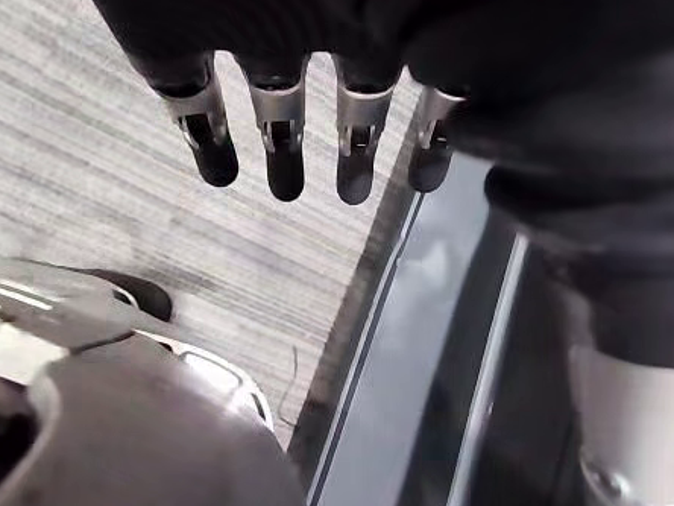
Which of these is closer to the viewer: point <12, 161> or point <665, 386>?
point <665, 386>
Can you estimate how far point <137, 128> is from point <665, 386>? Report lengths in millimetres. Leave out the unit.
619
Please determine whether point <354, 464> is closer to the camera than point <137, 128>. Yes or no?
yes
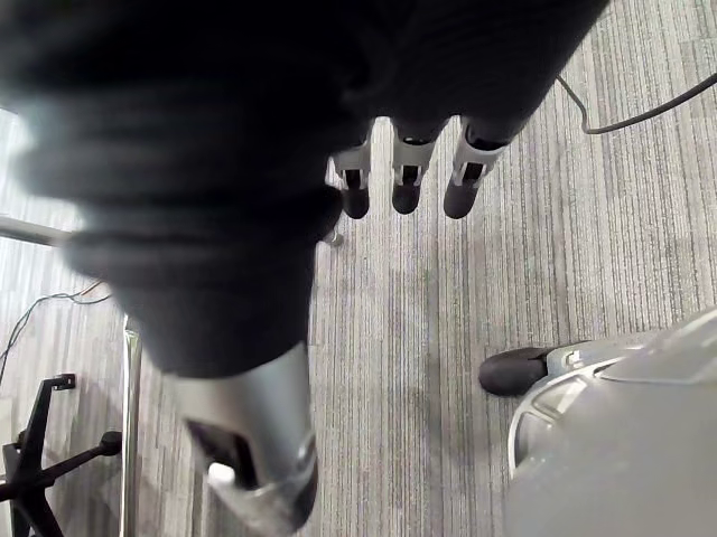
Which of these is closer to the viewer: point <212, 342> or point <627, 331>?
point <212, 342>
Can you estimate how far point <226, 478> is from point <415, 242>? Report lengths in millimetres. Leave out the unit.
603
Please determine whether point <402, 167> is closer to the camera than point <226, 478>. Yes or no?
no
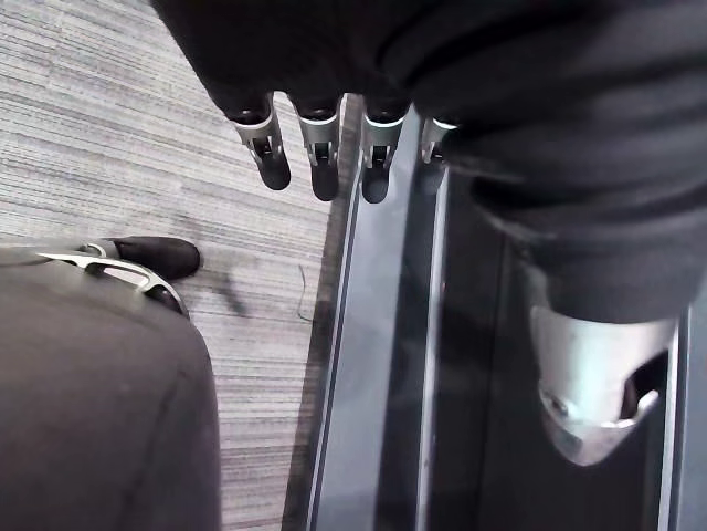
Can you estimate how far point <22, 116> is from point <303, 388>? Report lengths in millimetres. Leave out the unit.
581
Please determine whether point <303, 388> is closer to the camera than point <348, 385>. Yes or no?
no
